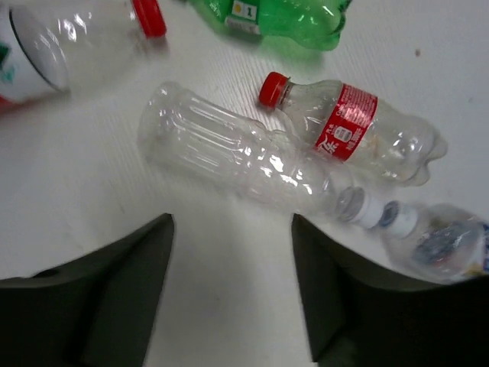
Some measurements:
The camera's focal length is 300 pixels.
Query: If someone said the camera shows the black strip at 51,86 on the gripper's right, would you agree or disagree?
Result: Disagree.
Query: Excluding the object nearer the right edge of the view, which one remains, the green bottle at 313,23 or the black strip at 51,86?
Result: The black strip.
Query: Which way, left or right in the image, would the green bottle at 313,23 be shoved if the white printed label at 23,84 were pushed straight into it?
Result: Right.
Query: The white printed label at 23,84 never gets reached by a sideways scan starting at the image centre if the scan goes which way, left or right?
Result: Right.
